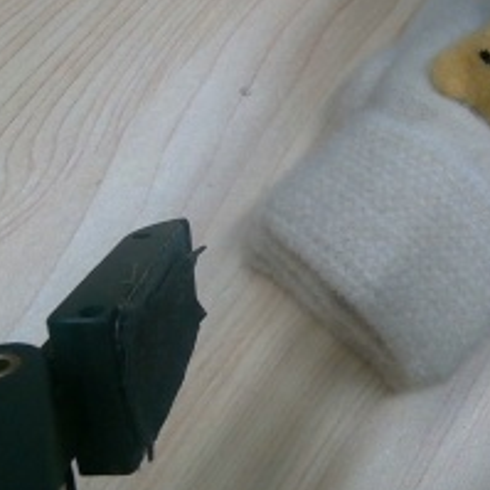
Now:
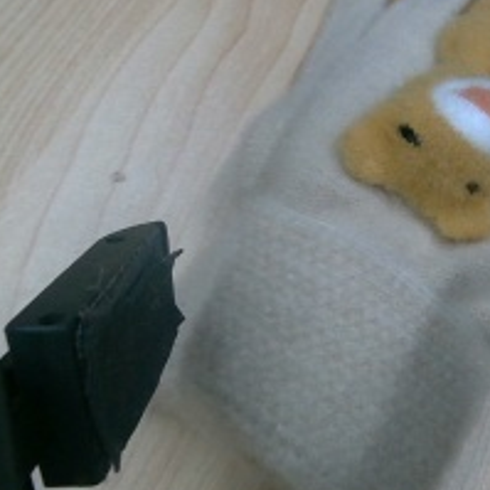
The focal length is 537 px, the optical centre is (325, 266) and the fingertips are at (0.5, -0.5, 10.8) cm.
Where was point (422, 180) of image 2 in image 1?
out of view
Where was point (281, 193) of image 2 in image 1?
[385, 107]
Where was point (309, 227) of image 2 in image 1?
[405, 133]
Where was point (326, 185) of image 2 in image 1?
[419, 100]
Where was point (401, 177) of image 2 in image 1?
[479, 93]
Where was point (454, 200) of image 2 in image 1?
out of view
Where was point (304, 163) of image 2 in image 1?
[402, 84]
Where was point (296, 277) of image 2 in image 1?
[392, 167]
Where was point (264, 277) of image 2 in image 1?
[368, 165]
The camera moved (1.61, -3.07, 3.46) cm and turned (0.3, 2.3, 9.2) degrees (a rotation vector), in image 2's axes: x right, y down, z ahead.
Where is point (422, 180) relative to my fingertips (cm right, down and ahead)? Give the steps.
Match in image 1: out of view, so can't triangulate
Estimated depth ≈ 12.2 cm
Right of the camera = (x - centre x) × depth / focal length = (422 - 325) × 12.2 / 537 = 2.2 cm
Down from the camera = (y - centre y) × depth / focal length = (180 - 266) × 12.2 / 537 = -2.0 cm
From the fingertips = (right, down, depth) - fingertips = (2.2, -2.0, 12.2) - (0.5, -0.5, 10.8) = (1.7, -1.5, 1.4) cm
Between the fingers? no
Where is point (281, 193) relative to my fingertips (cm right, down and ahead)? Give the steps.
Match in image 1: (385, 107)
Lens distortion: small
Without the rotation = (385, 107) rotated by (-0.3, -2.3, -9.2) degrees = (337, 105)
Parallax in y = 105 - 193 = -88 px
Pixels from centre = 105 - 266 = -161 px
Depth = (focal length × move down - pixels from centre × move ahead) / parallax = (537 × (-3.07) - (-161) × 3.46) / (-88) = (-1648.59 - (-557.06)) / (-88) = -1091.53 / (-88) = 12.4 cm
Right of the camera = (x - centre x) × depth / focal length = (281 - 325) × 12.4 / 537 = -1.0 cm
Down from the camera = (y - centre y) × depth / focal length = (193 - 266) × 12.4 / 537 = -1.7 cm
From the fingertips = (right, down, depth) - fingertips = (-1.0, -1.7, 12.4) - (0.5, -0.5, 10.8) = (-1.5, -1.2, 1.6) cm
Between the fingers? no
